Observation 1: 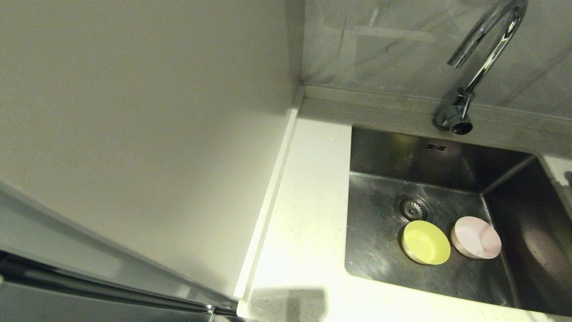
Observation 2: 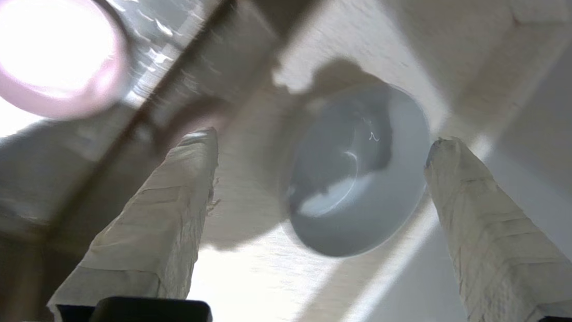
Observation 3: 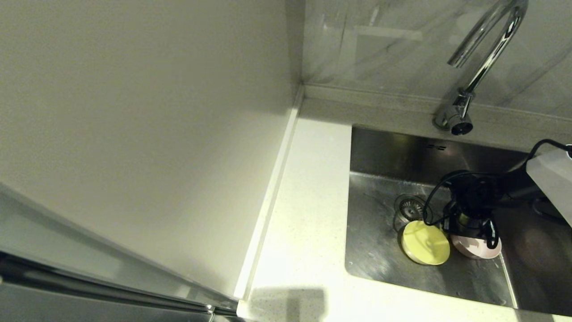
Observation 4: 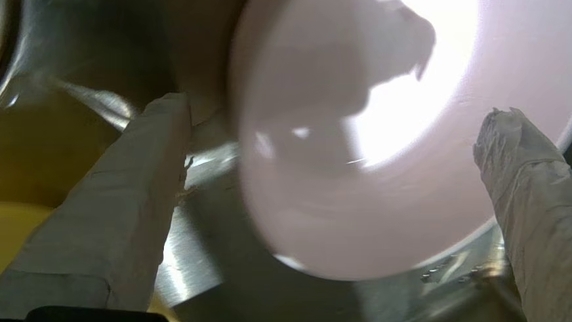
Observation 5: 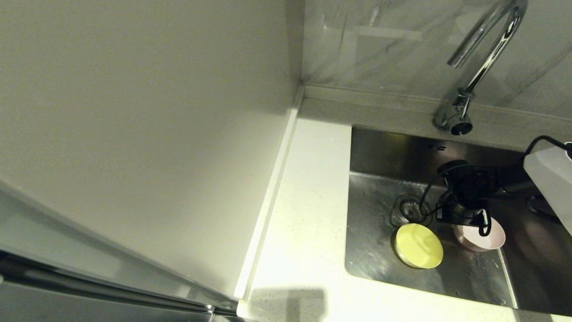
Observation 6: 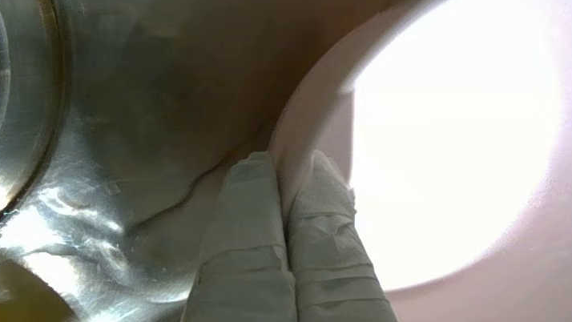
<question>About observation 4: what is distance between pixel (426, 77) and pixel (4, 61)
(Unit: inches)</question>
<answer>Roughly 6.2 inches.</answer>
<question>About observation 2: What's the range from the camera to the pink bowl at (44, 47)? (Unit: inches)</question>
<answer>Roughly 13.3 inches.</answer>
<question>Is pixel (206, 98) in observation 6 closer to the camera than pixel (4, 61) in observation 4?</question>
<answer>No.</answer>
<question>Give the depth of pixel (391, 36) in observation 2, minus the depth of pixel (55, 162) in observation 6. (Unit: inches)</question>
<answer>4.4 inches.</answer>
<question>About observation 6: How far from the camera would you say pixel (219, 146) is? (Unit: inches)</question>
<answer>Roughly 6.6 inches.</answer>
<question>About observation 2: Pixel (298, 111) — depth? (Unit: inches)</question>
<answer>Roughly 9.8 inches.</answer>
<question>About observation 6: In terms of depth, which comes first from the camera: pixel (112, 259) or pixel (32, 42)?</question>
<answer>Pixel (32, 42).</answer>
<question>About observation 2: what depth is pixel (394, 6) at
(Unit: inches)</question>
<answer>Roughly 9.8 inches.</answer>
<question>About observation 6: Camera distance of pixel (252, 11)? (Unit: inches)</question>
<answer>Roughly 6.0 inches.</answer>
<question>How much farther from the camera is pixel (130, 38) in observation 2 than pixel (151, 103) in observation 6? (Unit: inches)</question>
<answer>8.5 inches.</answer>
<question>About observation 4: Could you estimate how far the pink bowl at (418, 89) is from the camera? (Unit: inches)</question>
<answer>Roughly 7.3 inches.</answer>
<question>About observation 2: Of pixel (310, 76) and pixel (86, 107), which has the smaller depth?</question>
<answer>Pixel (310, 76).</answer>
